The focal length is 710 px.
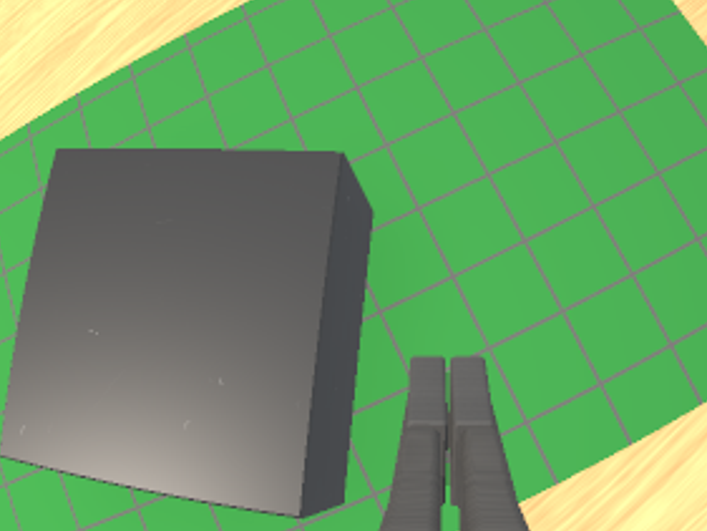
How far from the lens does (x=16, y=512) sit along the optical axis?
10.62 inches

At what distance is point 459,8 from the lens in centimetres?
28.9

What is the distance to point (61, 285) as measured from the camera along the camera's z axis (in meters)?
0.224

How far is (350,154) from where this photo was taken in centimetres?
28.0

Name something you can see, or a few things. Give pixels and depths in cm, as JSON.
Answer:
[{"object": "box", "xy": [194, 325], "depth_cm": 21.1}]

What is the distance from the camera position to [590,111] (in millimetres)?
266

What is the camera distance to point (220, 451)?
200 millimetres

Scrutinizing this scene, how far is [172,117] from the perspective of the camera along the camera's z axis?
302 millimetres
